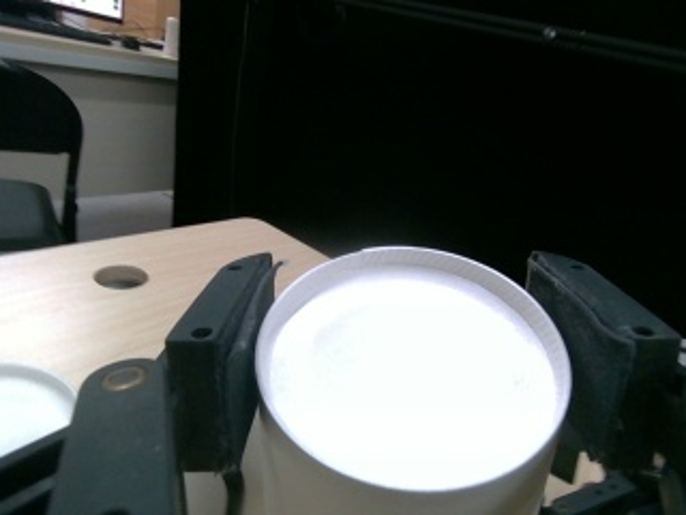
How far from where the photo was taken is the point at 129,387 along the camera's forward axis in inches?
2.64

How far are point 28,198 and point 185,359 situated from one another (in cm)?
124.5

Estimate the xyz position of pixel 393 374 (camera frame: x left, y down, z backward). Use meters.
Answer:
(-0.009, 0.020, -0.081)

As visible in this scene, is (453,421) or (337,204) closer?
(453,421)

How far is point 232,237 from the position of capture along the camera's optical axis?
0.622m

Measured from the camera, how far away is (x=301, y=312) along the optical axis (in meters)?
0.091

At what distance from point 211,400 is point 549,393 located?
0.055 meters

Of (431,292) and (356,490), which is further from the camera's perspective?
(431,292)

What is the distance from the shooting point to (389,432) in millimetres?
73

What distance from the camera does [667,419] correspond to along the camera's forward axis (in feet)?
0.220

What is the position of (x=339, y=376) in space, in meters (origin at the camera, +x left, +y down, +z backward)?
(0.001, 0.021, -0.081)

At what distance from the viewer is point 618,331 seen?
0.072 meters

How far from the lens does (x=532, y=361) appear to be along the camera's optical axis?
3.20 inches

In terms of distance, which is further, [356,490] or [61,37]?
[61,37]

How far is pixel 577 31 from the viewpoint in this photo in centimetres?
92.0

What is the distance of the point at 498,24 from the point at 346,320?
1105mm

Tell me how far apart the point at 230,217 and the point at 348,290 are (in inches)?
61.91

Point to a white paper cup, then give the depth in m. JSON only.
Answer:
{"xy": [406, 376], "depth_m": 0.081}
